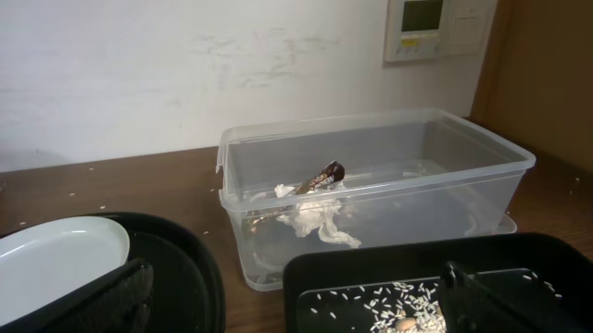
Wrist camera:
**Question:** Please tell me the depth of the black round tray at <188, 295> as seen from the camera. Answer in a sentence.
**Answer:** Seen from the camera, the black round tray at <188, 295> lies at a depth of 11.6 inches.

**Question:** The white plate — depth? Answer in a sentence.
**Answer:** The photo places the white plate at a depth of 12.7 inches.

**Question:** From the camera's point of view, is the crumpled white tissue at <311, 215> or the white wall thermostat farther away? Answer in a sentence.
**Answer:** Ranking the white wall thermostat and the crumpled white tissue at <311, 215> by depth, the farther comes out as the white wall thermostat.

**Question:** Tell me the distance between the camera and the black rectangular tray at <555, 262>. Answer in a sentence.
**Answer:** The distance from the camera to the black rectangular tray at <555, 262> is 11.6 inches.

